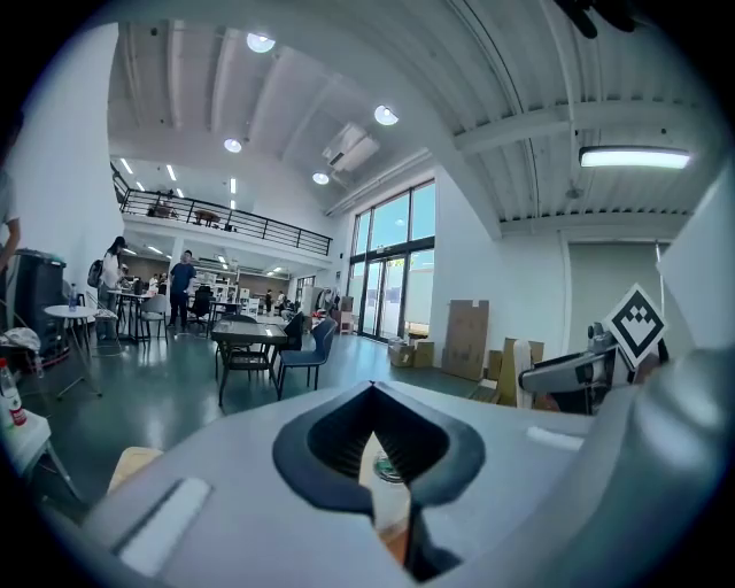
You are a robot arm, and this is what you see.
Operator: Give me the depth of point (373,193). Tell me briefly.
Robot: It's 491 centimetres away.
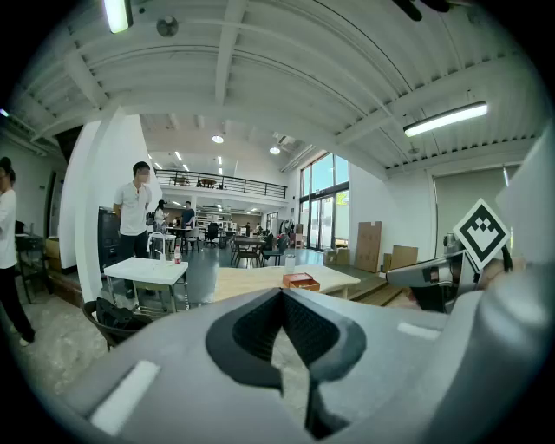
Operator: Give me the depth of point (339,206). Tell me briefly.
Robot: It's 455 centimetres away.
